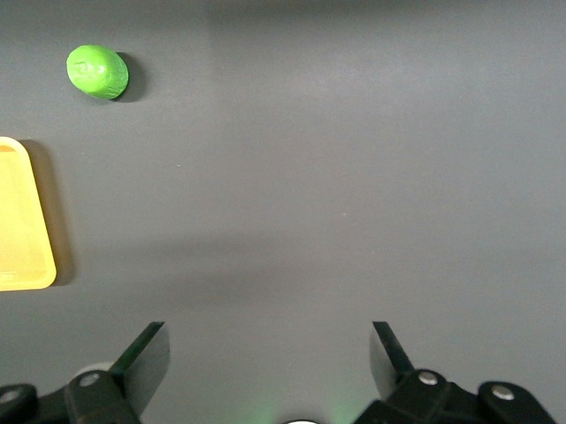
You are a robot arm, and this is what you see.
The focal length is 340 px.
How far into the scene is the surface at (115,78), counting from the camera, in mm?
Roughly 502 millimetres from the viewpoint.
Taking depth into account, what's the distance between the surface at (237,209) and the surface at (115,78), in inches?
About 10.7 inches, straight-line.
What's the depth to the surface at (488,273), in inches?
Somewhere near 23.7 inches.
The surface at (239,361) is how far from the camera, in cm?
The surface at (239,361) sits about 65.6 centimetres away.
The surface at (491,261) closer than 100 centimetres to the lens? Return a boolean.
True
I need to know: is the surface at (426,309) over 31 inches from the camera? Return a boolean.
False
